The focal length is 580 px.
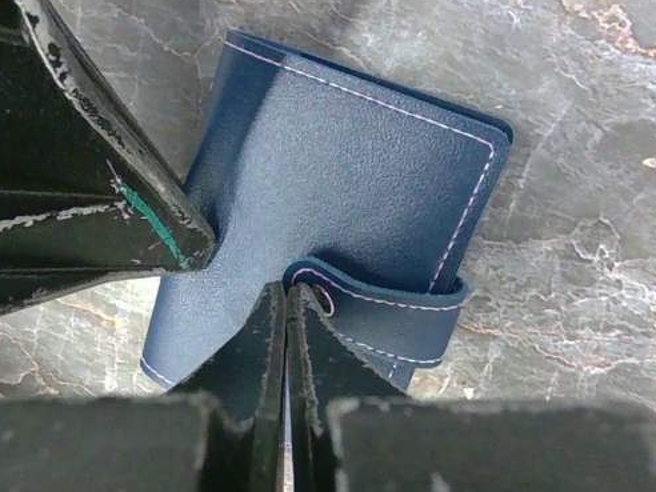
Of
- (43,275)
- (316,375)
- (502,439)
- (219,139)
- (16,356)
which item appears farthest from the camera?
(16,356)

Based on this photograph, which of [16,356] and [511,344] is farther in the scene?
[16,356]

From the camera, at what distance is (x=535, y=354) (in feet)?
0.517

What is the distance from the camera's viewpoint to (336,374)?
88 mm

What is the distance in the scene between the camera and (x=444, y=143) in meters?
0.138

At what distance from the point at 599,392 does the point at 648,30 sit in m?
0.090

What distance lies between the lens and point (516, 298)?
155 mm

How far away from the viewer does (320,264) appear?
0.483 feet

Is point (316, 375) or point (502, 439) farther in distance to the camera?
point (316, 375)

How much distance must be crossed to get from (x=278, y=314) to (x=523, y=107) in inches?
3.09

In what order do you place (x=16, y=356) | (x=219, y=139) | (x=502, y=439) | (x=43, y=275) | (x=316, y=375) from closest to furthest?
1. (x=502, y=439)
2. (x=316, y=375)
3. (x=43, y=275)
4. (x=219, y=139)
5. (x=16, y=356)

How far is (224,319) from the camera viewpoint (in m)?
0.165

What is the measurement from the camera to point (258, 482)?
5.4 centimetres

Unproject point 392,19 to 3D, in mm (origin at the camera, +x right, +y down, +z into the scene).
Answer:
(16, -57, 144)

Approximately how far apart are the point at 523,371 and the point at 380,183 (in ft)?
0.215

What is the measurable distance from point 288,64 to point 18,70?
67 mm

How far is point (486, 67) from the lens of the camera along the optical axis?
0.142 metres

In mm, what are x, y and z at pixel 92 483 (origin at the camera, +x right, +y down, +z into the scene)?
(-13, 13, 31)

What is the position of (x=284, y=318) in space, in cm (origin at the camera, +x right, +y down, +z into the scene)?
(-0.9, 1.5, 11.7)

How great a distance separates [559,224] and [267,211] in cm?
7.4

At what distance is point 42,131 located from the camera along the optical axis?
0.105m

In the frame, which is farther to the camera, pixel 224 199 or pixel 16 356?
pixel 16 356

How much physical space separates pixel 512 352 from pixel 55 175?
0.122 m
